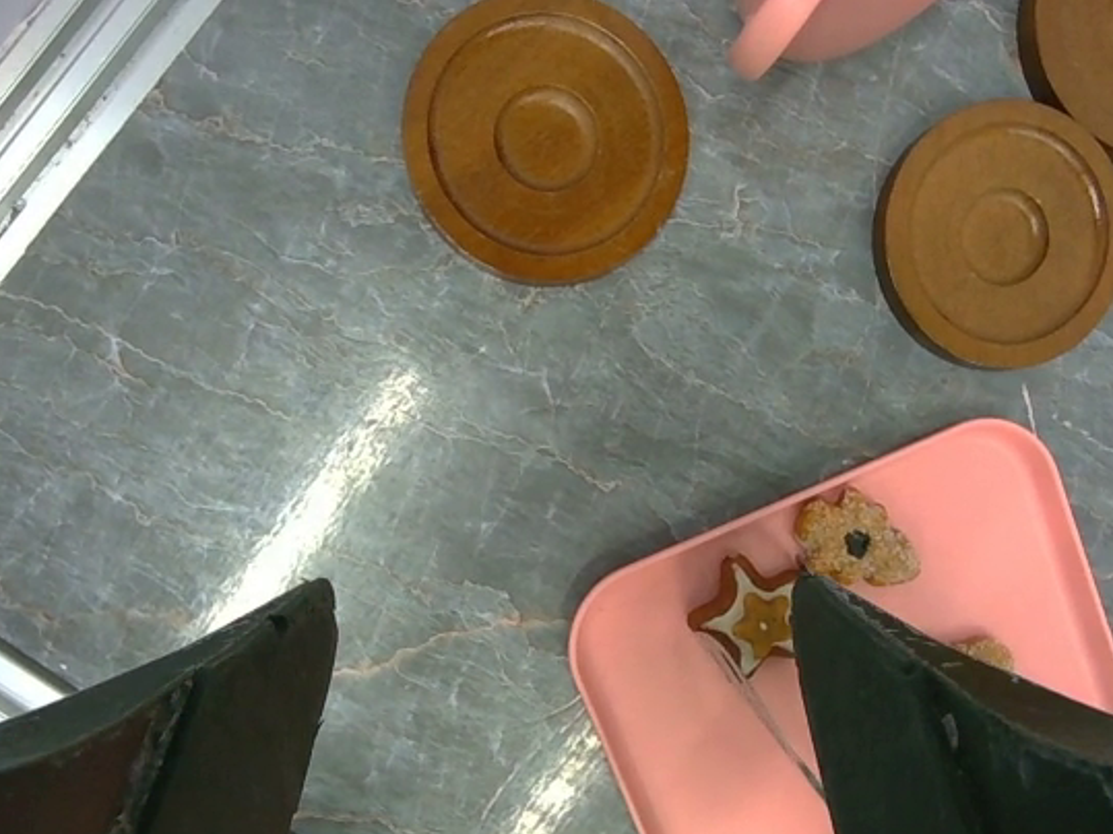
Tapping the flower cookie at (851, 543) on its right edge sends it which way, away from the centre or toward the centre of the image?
toward the centre
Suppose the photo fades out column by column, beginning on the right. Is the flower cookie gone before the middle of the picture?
yes
